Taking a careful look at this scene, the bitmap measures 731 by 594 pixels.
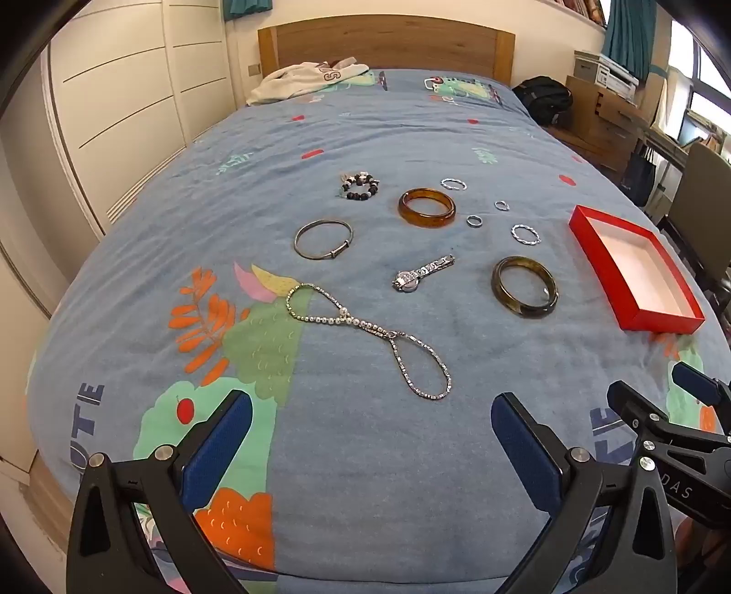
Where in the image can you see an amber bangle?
[426, 207]

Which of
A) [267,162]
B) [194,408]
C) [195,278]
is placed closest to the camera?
[194,408]

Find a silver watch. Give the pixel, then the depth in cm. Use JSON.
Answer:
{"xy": [423, 273], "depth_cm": 28.5}

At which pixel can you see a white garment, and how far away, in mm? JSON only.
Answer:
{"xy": [306, 80], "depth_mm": 989}

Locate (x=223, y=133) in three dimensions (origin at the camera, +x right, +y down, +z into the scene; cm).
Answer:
(-48.3, -58.3, 69.0)

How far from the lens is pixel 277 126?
0.64m

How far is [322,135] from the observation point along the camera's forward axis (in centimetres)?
54.4

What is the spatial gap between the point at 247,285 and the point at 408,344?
0.580 ft

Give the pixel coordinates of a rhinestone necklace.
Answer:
(370, 334)

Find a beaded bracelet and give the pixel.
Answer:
(361, 185)

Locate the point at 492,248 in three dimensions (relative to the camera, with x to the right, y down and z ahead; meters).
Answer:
(0.142, -0.074, 0.302)

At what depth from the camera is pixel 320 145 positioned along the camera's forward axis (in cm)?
50.3

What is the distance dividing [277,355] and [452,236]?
234 millimetres

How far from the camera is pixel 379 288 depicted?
0.898ft

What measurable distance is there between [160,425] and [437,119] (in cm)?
91.1

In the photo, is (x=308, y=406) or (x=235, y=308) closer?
(x=308, y=406)

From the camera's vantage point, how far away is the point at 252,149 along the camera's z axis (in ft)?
1.75

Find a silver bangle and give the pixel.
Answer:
(323, 239)

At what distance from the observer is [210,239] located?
1.066 feet

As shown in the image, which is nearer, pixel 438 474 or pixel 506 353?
pixel 438 474

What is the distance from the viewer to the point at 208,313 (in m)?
0.26

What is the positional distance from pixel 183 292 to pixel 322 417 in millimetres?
224

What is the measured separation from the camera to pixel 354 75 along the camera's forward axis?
3.328 feet
